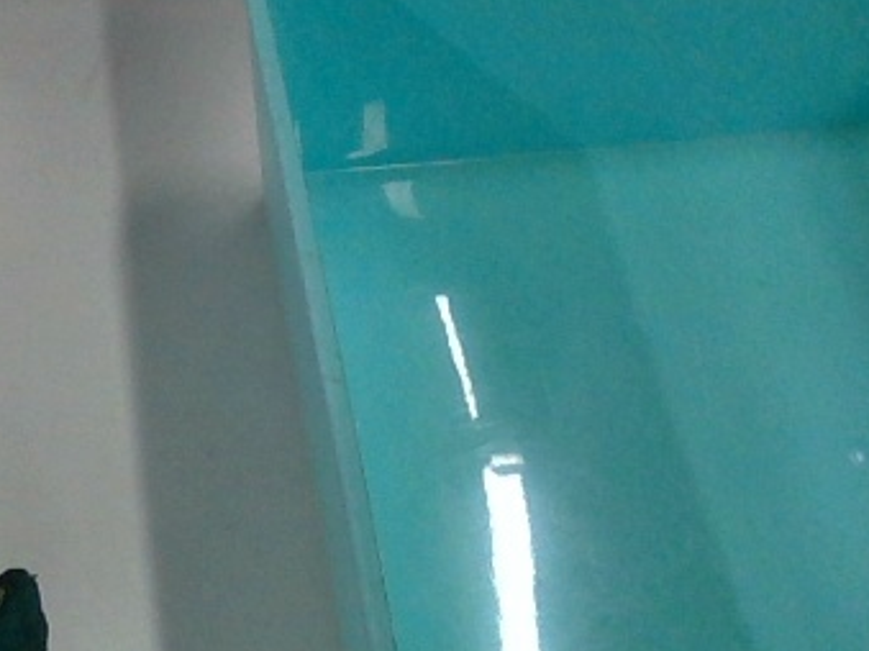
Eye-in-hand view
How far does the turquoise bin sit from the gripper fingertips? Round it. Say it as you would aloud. twenty-five centimetres
